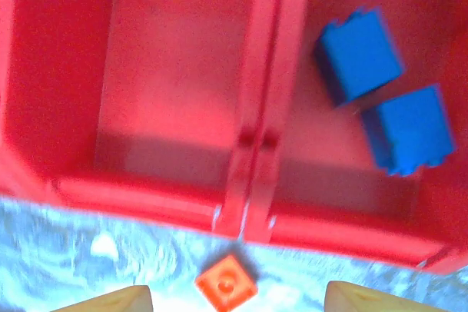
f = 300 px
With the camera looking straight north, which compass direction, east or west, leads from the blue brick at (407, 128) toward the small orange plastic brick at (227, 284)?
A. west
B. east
A
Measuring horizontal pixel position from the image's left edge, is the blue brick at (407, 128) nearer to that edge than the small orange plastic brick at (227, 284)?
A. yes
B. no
B
